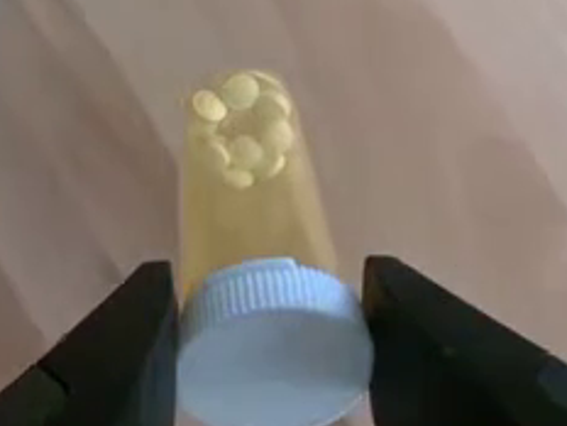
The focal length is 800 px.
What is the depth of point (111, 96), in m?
0.36
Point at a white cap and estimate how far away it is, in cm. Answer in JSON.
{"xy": [265, 353], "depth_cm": 9.5}
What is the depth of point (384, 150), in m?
0.21
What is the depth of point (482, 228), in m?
0.21
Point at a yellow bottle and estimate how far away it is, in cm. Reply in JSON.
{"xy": [255, 219], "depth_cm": 11.7}
